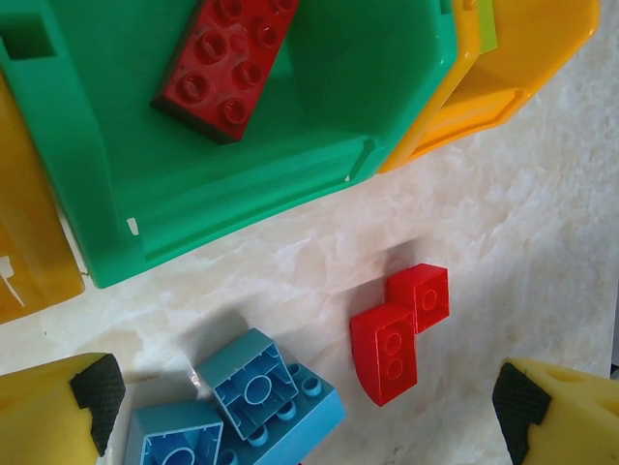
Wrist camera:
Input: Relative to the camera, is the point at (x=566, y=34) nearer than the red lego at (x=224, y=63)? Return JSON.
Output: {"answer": false}
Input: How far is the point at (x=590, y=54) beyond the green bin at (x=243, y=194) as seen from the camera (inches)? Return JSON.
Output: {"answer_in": 9.2}
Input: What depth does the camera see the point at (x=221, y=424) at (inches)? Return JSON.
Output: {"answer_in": 6.1}
